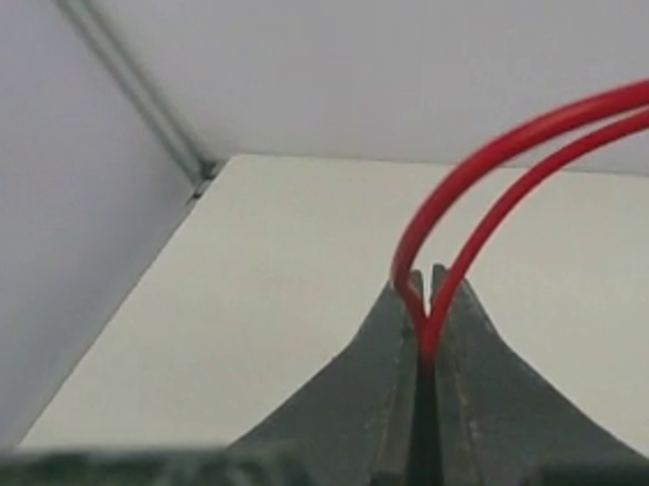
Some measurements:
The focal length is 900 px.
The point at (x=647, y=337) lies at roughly 651 millimeters from the camera.
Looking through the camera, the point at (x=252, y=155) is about 1039 millimeters away.
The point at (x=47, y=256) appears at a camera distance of 965 millimeters.
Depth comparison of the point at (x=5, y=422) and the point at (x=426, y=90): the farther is the point at (x=5, y=422).
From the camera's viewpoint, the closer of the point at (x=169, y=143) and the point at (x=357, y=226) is the point at (x=357, y=226).
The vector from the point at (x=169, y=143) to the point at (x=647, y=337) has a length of 614 millimeters.
